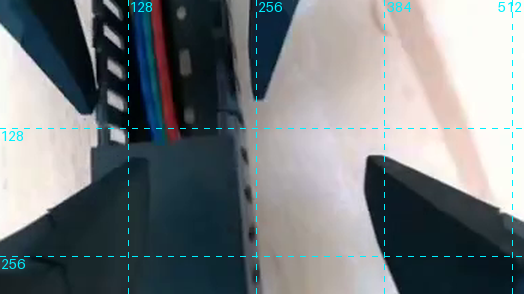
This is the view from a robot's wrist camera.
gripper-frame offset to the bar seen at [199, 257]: 0.7 in left, 1.4 in down, 0.6 in forward
